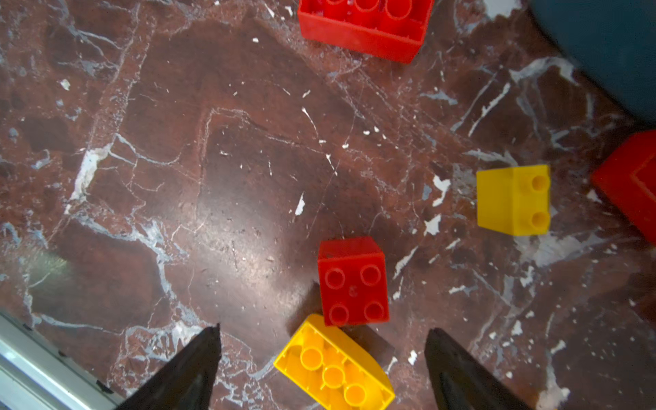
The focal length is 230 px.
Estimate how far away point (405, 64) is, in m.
0.136
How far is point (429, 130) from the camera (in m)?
0.138
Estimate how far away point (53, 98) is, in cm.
14.8
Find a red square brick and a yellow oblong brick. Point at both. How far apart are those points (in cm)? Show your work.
Red square brick: pixel (351, 284), depth ~ 11.0 cm
Yellow oblong brick: pixel (333, 369), depth ~ 13.3 cm
Offset across the image ~ 5.3 cm
Depth offset = 13.3 - 11.0 = 2.3 cm
Distance = sqrt(offset across the image**2 + depth offset**2) = sqrt(5.3**2 + 2.3**2) = 5.8 cm
